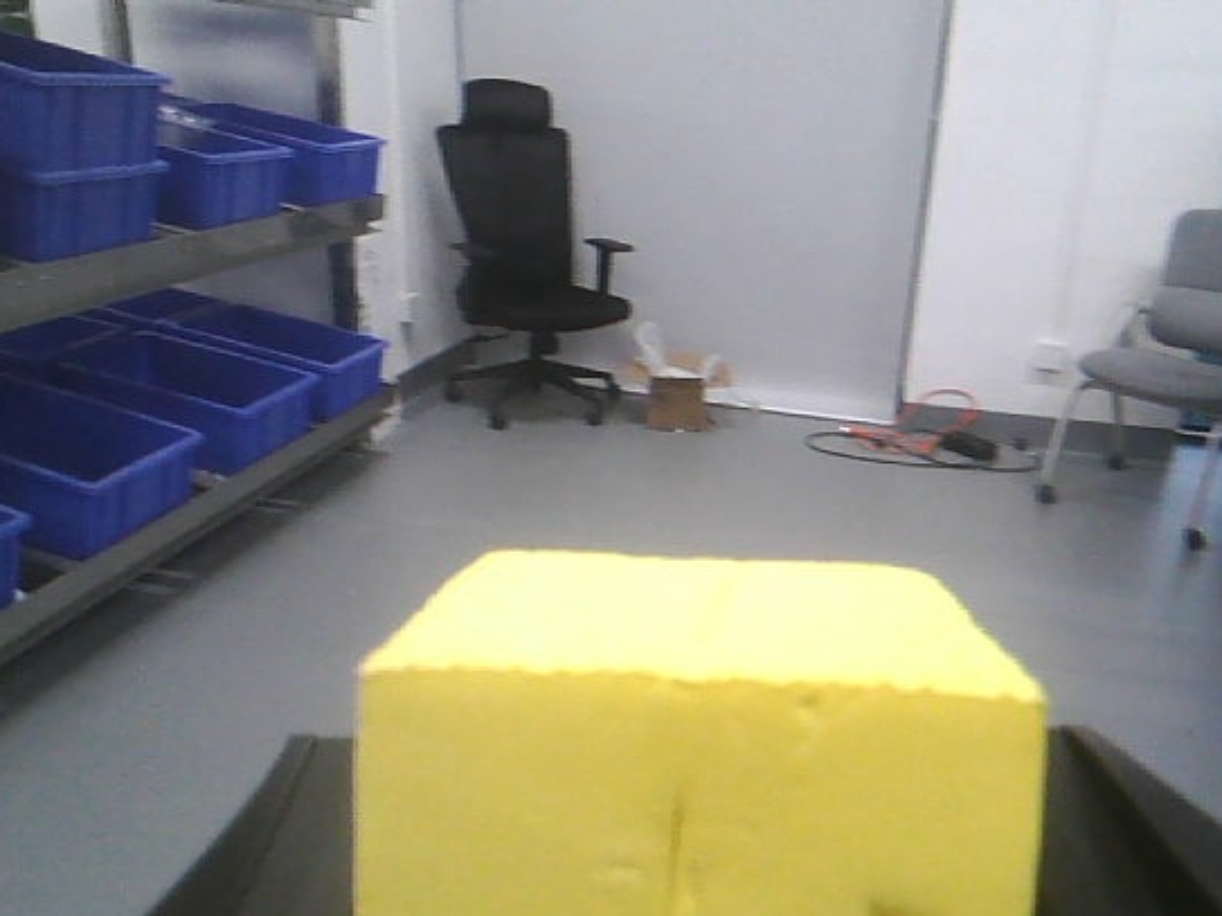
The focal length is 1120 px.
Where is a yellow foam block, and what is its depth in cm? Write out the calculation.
Pixel: (701, 811)
Edge pixels: (358, 815), (1038, 815)
Size in the image = 1038 - 358 = 680 px
True size ≈ 5.0 cm
Distance from the camera = focal length × true size / size in the image = 1120 × 5.0 / 680 = 8.2 cm
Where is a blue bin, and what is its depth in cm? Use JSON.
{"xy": [61, 444], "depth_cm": 224.6}
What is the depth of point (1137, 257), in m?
3.34
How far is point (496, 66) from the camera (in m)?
3.65
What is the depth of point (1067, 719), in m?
2.14
